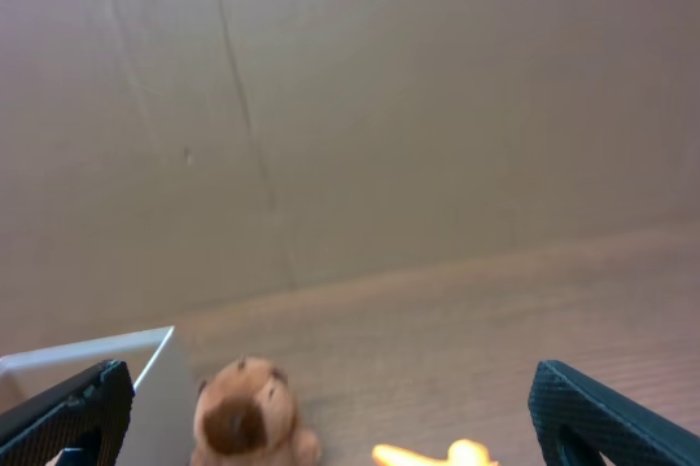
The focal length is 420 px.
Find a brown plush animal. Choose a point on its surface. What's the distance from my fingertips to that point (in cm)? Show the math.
Where the fingertips would meet: at (324, 385), depth ≈ 9.5 cm
Brown plush animal: at (249, 432), depth ≈ 27.2 cm
Ahead = object depth - fingertip depth = 27.2 - 9.5 = 17.7 cm
Right of the fingertips ≈ -4.9 cm
Down from the fingertips ≈ 9.7 cm
Distance = √(ahead² + right² + down²) = √(17.7² + (-4.9)² + 9.7²) = 20.8 cm
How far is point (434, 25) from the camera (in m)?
0.53
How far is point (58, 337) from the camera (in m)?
0.69
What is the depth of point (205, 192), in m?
0.61
